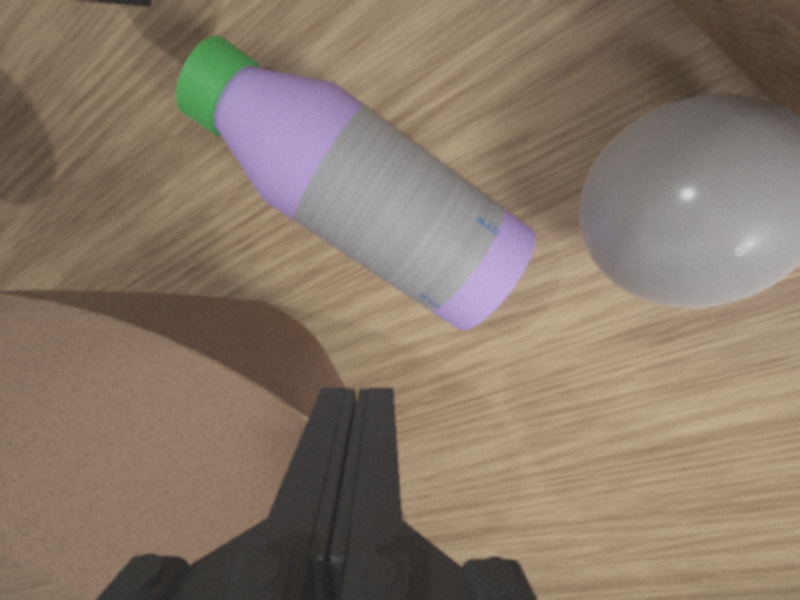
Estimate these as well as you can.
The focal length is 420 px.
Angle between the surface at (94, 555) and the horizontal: 60 degrees
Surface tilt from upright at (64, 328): 33 degrees
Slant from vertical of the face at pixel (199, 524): 33 degrees
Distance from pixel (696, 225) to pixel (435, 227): 0.07 m
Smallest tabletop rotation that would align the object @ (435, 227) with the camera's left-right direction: 33 degrees
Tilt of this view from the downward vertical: 34 degrees
